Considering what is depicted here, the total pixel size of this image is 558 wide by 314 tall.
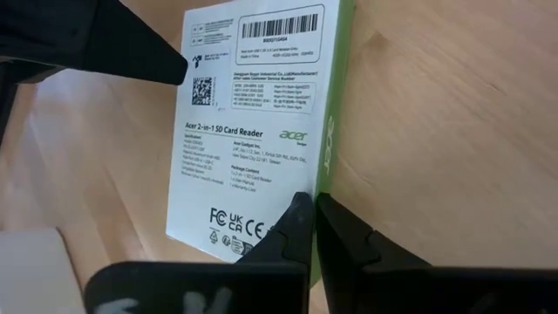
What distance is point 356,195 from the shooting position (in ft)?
0.337

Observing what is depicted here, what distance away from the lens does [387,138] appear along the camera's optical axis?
93 mm

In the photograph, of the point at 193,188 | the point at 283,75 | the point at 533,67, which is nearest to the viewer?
the point at 533,67

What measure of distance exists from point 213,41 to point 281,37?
3.3 centimetres

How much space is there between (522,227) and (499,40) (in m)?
0.054

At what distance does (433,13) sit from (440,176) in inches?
2.06

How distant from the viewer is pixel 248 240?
0.113 meters

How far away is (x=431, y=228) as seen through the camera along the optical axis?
0.301ft

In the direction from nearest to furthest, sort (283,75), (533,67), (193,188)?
(533,67) → (283,75) → (193,188)

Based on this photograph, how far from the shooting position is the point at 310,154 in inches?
3.91

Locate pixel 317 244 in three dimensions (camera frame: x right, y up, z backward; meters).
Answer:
(0.012, -0.029, -0.096)

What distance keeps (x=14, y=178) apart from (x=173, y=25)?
26.4cm

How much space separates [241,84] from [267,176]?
39 millimetres

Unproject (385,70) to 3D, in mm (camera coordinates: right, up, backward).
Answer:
(34, 29, -91)

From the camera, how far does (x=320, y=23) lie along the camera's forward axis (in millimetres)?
97

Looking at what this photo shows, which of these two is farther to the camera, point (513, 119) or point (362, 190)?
point (362, 190)

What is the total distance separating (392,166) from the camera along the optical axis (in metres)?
0.096

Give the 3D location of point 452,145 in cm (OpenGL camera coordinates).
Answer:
(5.4, 0.5, -8.8)

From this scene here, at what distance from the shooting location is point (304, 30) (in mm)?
100

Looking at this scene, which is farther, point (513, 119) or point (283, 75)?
point (283, 75)

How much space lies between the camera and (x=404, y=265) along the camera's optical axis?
5.8cm

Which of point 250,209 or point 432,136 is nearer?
point 432,136

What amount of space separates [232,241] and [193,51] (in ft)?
0.277
